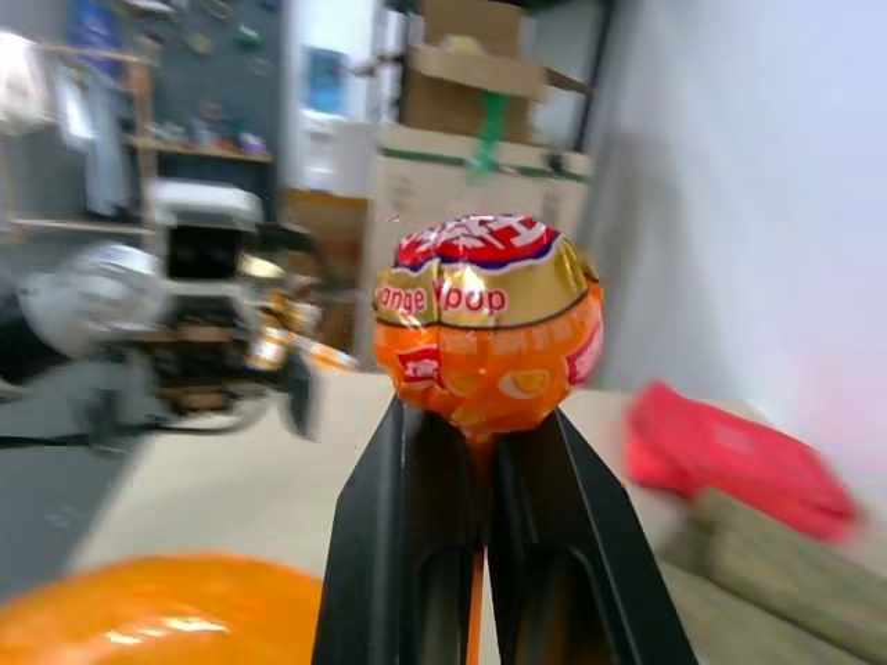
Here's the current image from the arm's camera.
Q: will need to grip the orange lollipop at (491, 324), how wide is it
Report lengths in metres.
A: 0.03 m
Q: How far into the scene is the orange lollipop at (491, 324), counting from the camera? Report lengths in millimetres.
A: 62 mm
